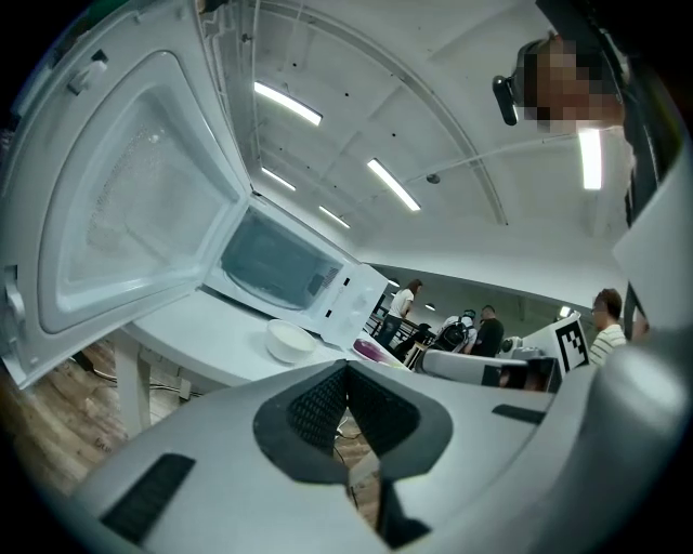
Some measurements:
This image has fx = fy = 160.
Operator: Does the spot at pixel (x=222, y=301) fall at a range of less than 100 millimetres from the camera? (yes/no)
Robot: No
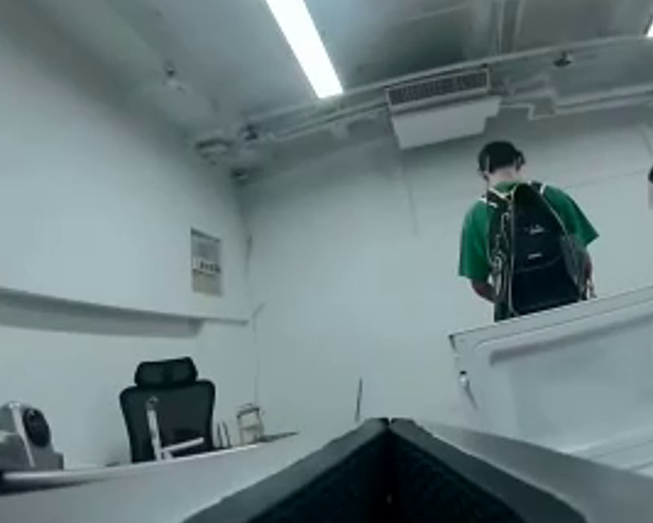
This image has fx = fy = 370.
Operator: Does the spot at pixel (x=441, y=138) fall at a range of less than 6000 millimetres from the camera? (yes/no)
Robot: Yes
